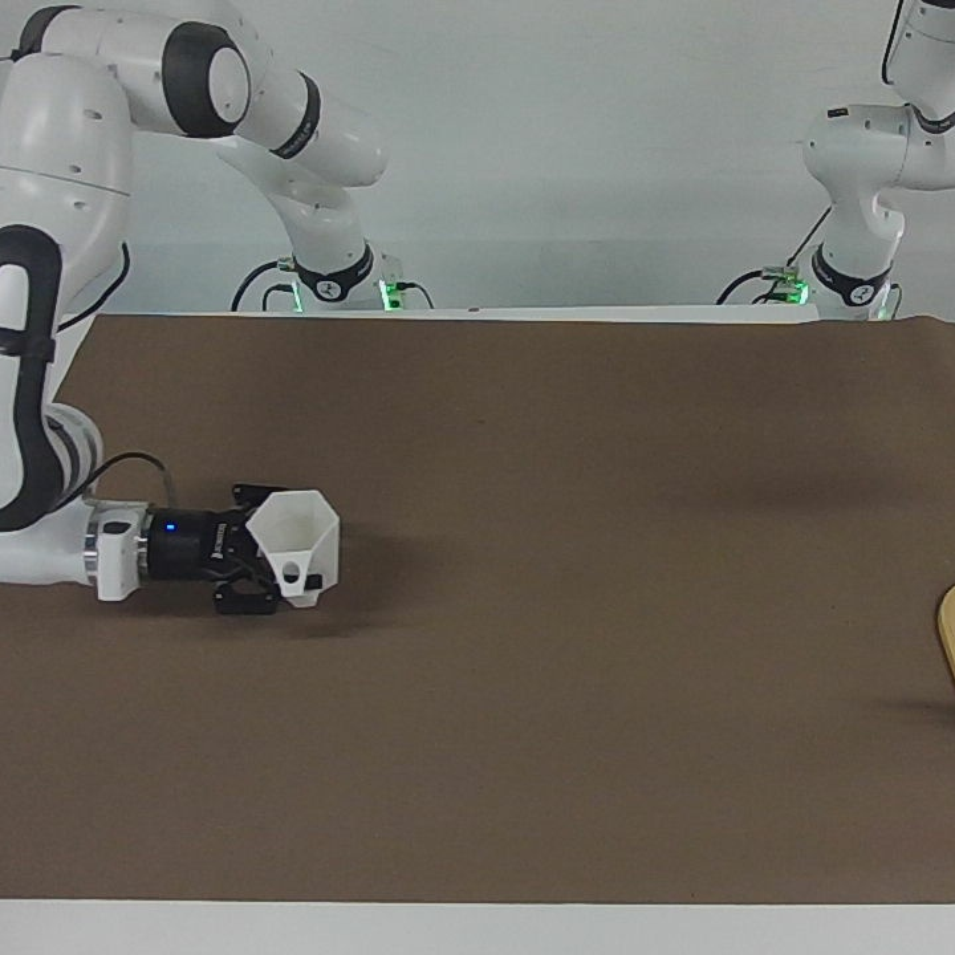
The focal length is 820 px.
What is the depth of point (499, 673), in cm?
91.8
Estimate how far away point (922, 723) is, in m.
0.890
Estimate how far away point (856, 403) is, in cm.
115.3
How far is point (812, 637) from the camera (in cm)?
95.0
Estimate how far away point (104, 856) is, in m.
0.799
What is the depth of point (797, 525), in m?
1.039
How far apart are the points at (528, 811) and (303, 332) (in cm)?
77.3
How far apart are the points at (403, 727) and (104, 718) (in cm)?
32.3
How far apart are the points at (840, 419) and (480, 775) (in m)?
0.673
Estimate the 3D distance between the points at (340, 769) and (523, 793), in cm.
19.3
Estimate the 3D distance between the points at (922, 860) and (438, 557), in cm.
61.6
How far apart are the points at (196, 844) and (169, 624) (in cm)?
25.6
